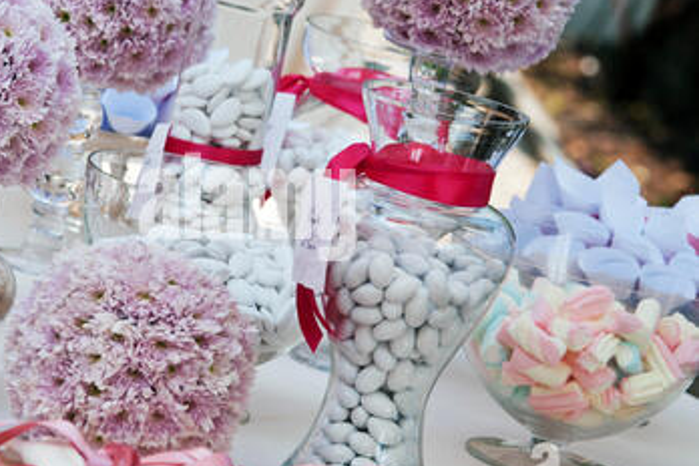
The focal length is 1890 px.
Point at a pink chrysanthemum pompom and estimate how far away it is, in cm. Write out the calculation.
Pixel: (131, 350)
Endpoints: (11, 322), (252, 378)
Size in the image = √((252 - 11)² + (378 - 322)²) = 247 px
True size ≈ 15.1 cm
Distance = focal length × true size / size in the image = 1890 × 15.1 / 247 = 115.5 cm
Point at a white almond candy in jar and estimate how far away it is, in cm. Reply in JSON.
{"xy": [412, 270], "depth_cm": 117.4}
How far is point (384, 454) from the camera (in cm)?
119.8
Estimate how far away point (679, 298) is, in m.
1.346
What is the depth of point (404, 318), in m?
1.180
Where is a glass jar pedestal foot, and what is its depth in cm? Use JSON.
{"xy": [529, 460], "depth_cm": 137.2}
